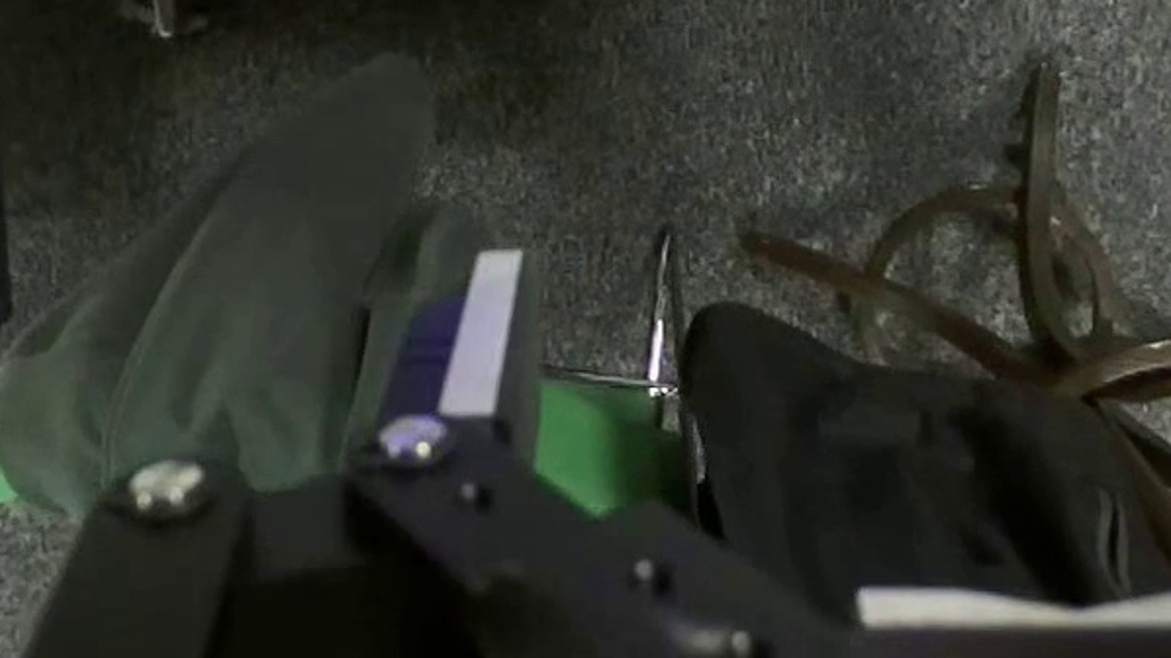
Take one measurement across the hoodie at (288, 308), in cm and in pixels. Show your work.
Real size ≈ 28.2 cm
Edges: (45, 508), (420, 200)
Apparent size = √((420 - 45)² + (508 - 200)²) = 485 px
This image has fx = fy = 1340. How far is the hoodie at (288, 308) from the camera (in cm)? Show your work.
Distance from the camera = focal length · real size / apparent size = 1340 · 28.2 / 485 = 77.9 cm
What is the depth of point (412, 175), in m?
0.921
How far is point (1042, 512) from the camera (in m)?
0.709
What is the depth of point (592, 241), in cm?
149.8
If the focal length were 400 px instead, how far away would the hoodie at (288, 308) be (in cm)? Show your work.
Distance from the camera = focal length · real size / apparent size = 400 · 28.2 / 485 = 23.3 cm
